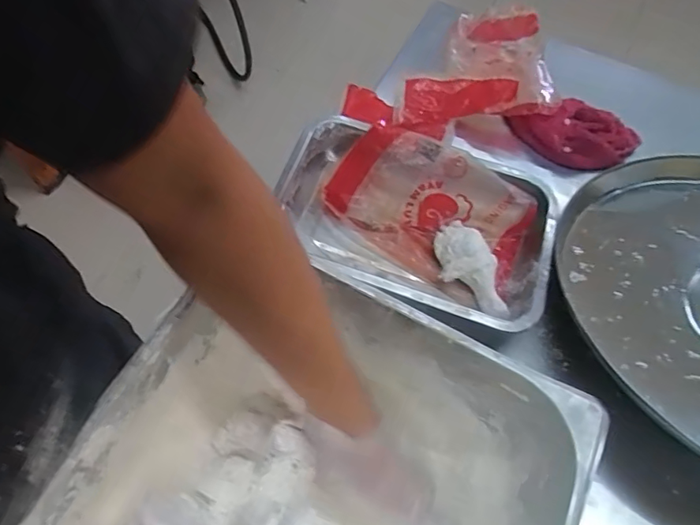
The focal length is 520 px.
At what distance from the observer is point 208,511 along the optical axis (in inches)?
15.77

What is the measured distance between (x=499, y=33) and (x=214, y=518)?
759 mm

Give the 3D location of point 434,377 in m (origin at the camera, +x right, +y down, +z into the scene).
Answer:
(0.074, 0.101, 0.465)

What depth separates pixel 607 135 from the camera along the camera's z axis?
0.685 m

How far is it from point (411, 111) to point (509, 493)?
476mm

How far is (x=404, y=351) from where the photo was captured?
17.88 inches

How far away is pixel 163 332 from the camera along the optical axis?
0.381m

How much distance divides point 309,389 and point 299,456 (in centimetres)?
8.0

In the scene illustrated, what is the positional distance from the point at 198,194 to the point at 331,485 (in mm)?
266

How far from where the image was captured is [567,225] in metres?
0.637

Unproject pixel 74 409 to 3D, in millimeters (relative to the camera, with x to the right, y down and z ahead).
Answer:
(-180, 95, 329)

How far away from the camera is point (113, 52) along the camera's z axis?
209 millimetres

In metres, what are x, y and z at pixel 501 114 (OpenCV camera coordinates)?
(0.201, -0.200, 0.702)

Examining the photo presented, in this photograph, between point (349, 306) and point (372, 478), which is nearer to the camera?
point (372, 478)

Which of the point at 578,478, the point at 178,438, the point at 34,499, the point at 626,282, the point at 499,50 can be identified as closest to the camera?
the point at 34,499

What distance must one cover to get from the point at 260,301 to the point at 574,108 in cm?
55.8

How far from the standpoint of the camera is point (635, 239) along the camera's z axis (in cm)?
63.9

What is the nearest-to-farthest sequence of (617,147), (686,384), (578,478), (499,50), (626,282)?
(578,478) → (686,384) → (626,282) → (617,147) → (499,50)

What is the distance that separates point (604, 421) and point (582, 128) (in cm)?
43.4

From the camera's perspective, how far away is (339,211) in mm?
618

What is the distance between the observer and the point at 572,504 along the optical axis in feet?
1.178

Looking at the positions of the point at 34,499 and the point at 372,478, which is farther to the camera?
the point at 372,478
